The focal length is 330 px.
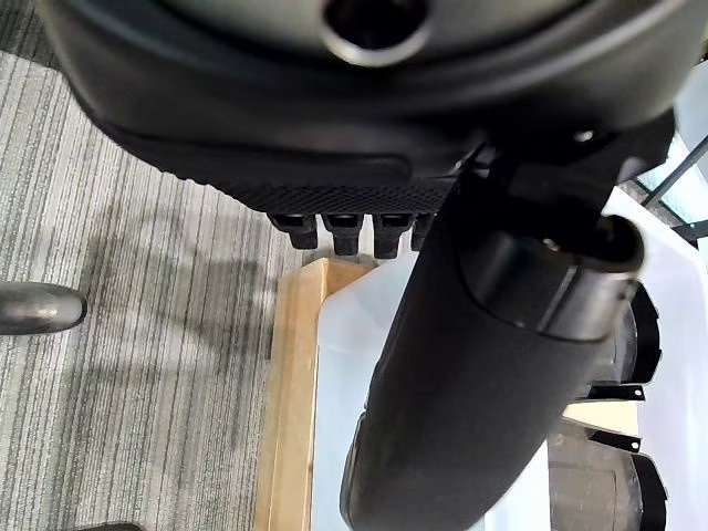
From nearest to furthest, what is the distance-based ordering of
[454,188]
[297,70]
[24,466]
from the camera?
[297,70] → [454,188] → [24,466]

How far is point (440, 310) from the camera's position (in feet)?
0.230

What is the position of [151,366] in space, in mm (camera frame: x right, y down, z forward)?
(-317, 128, 486)

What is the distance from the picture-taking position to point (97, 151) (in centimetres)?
48.5

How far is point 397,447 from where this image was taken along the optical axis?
0.089 metres

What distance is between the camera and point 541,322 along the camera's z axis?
0.062m

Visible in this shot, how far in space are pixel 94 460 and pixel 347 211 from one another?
21.91 inches

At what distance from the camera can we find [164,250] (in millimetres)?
513

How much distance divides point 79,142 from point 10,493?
46.0 centimetres

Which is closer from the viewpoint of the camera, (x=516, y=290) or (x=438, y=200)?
(x=516, y=290)

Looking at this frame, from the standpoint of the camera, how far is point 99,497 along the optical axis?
437mm

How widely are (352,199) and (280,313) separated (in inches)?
20.39

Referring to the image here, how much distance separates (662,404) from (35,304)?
78.5 cm

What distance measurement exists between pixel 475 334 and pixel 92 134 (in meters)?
0.631

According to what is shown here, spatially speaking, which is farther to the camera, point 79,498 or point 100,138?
point 100,138

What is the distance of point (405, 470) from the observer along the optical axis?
90mm

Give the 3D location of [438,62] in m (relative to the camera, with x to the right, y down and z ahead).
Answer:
(0.009, -0.028, 0.044)

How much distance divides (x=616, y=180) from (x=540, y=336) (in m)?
0.030

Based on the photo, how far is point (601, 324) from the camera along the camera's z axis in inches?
2.44

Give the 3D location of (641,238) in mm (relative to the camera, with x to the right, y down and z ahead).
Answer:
(48, -7, 61)

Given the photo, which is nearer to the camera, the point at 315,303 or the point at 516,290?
the point at 516,290

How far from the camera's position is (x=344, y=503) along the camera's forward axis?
11.5 cm

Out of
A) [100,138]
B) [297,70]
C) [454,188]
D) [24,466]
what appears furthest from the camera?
[100,138]
